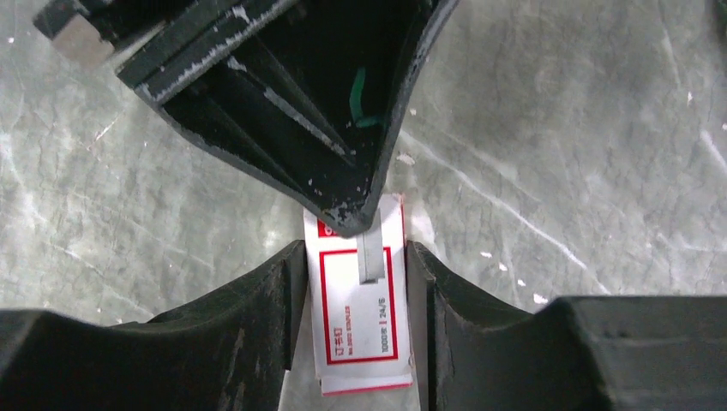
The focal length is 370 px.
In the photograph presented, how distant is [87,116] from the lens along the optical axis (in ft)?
0.493

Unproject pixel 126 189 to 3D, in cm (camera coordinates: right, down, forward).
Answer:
(-10.0, -0.6, 15.1)

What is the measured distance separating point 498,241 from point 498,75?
0.070 metres

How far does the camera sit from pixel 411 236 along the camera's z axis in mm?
156

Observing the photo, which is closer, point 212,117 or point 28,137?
point 212,117

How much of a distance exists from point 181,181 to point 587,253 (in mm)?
174

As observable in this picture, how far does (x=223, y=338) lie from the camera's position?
0.211 feet

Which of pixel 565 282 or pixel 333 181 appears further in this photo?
pixel 565 282

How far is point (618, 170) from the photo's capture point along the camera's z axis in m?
0.159

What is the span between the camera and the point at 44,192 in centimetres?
15.0

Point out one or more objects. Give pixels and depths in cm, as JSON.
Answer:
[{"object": "box", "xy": [360, 335], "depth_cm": 14.0}]

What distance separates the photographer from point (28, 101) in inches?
5.88

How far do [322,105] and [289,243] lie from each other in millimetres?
73

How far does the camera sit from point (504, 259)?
0.516 ft

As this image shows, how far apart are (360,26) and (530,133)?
10.1 centimetres

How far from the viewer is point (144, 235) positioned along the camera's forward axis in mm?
152

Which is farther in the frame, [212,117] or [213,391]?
[212,117]

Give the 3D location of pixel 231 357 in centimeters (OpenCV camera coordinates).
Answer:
(-2.5, 2.8, 6.6)
